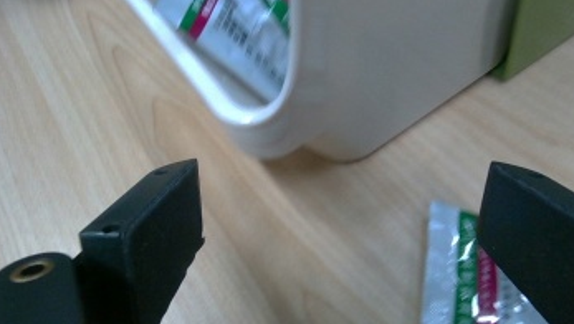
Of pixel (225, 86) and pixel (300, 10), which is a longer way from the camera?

Pixel (225, 86)

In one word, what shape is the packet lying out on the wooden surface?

Rectangular

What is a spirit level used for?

It is used to check whether a surface is perfectly horizontal or vertical.

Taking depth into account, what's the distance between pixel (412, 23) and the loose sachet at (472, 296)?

91 mm

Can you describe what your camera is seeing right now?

My two black gripper fingers reach in from the sides over a light wood-grain surface. A pale plastic container holding packets with green and magenta markings stands at the top, with something green beside it. A similar packet lies on the surface at the lower right, partly hidden by one of my fingers.

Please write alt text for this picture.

A robot gripper above a wood-grain surface, with a small printed packet lying near a pale bin of similar packets.

